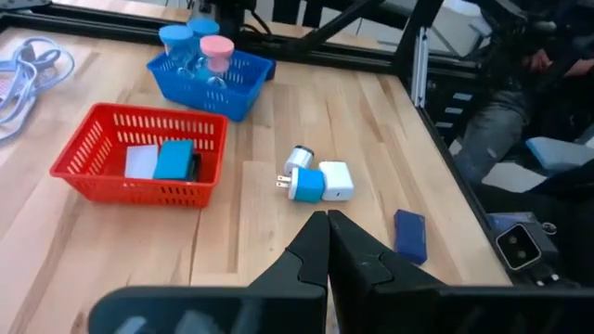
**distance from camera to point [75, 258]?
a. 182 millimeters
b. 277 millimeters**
b

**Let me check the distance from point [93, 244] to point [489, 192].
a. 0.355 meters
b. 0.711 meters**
b

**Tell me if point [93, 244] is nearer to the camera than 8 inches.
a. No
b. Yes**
a

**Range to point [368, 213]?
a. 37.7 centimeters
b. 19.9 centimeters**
a

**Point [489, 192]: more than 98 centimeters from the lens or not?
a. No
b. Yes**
a

